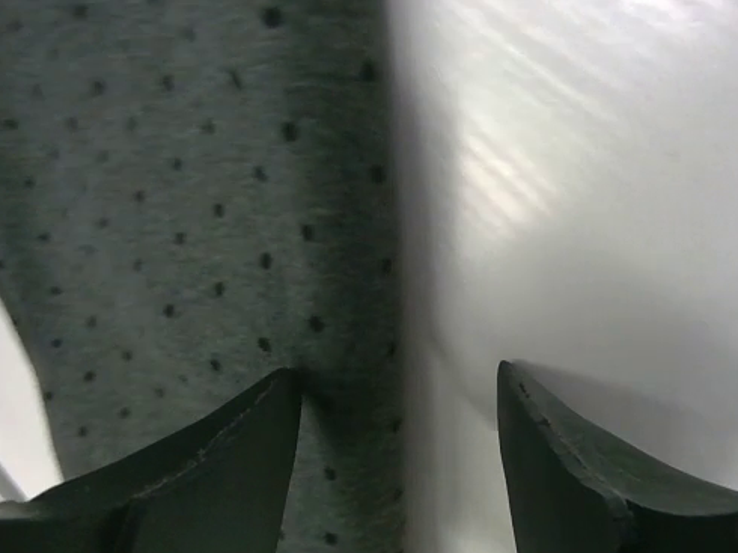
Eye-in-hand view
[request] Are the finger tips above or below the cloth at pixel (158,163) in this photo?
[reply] below
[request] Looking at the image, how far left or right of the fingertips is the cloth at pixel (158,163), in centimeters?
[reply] left 6.5
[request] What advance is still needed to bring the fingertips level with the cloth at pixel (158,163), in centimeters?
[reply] 5.2
